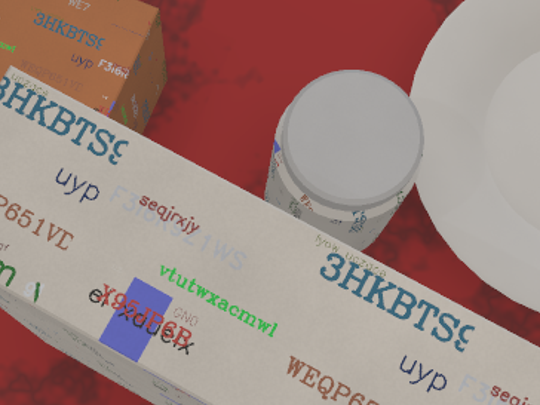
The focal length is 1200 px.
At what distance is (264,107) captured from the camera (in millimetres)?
601

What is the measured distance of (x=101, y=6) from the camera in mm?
508

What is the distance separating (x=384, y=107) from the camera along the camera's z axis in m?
0.480

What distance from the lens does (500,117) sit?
601mm

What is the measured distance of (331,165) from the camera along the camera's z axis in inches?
18.67

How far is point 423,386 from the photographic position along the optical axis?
1.000ft

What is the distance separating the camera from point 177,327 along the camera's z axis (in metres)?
0.305

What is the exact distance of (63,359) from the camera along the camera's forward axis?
56.9 centimetres
